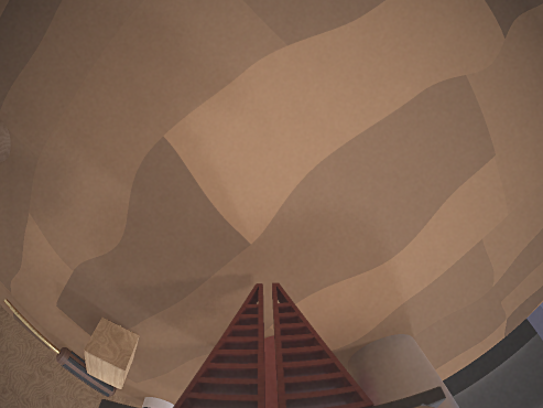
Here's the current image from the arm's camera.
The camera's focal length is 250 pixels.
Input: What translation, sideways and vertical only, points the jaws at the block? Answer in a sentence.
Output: Pointing the fingers straight at the block calls for a shift of 11.1 cm to the left and 6.2 cm down.
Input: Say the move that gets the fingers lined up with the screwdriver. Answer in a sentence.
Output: Lining up the fingers on the screwdriver means moving them 20.8 cm to the left and 12.8 cm down.
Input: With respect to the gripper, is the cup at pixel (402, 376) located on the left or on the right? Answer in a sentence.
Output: Aligning the TCP with the cup at pixel (402, 376) requires a shift to the right.
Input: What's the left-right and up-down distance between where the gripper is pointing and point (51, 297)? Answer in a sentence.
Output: The sideways and vertical offset from the gripper's axis to point (51, 297) is 18.4 cm to the left and 4.2 cm down.
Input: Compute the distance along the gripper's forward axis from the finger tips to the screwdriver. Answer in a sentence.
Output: For the fingertips to be even with the screwdriver, the arm must advance 0.9 cm.
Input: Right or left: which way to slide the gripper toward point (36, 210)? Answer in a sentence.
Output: To bring the tool in line with point (36, 210), nudge it left.
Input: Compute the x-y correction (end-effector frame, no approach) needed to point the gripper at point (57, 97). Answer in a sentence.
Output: Aiming the tool tip at point (57, 97) without moving forward requires 10.6 cm to the left and 10.2 cm up.
